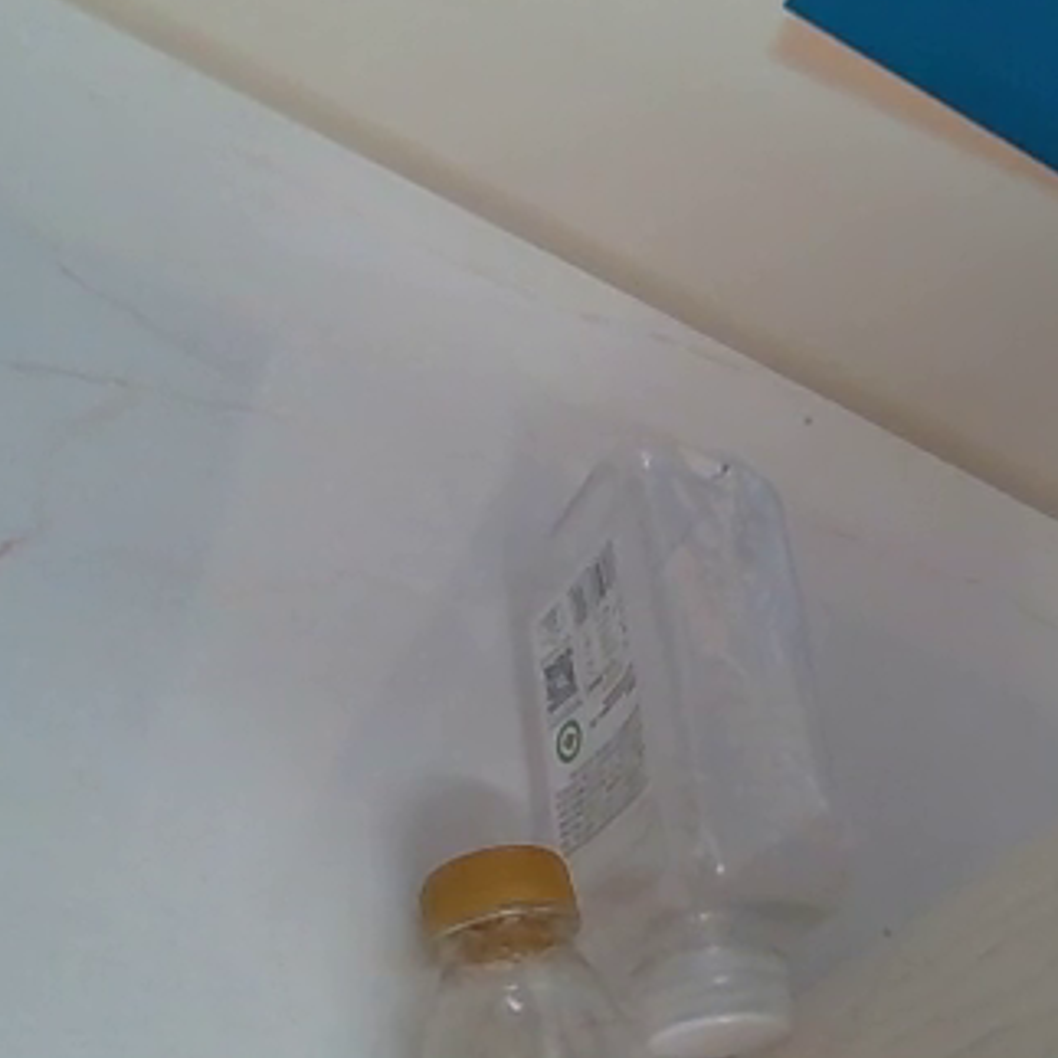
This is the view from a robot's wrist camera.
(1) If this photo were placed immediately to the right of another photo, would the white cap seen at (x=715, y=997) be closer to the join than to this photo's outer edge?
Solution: no
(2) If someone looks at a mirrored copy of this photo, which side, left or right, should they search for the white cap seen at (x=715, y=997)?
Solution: left
